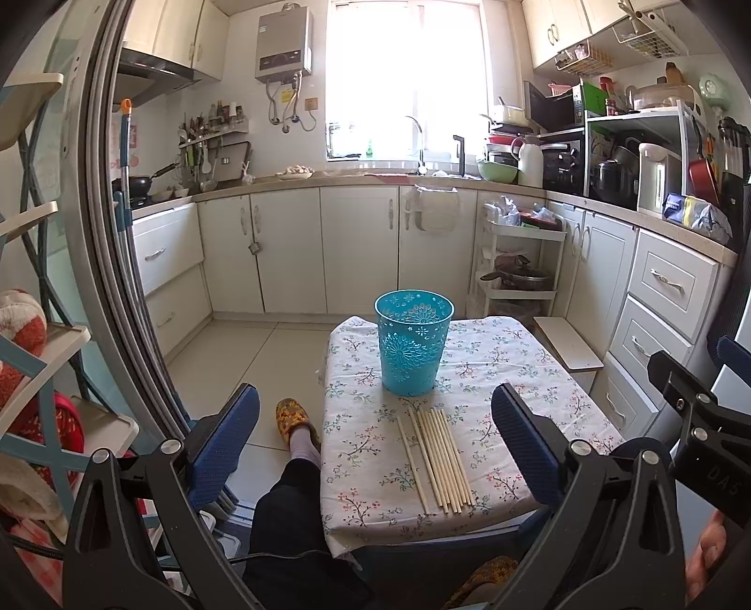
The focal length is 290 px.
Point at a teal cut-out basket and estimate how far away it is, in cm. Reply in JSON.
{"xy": [410, 361], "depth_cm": 45.4}
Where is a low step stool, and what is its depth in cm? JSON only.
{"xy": [556, 335], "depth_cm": 95.2}
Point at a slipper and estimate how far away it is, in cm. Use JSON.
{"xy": [290, 414], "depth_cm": 86.7}
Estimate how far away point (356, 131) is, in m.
1.626
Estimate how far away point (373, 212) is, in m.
1.291
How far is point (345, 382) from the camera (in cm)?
52.7
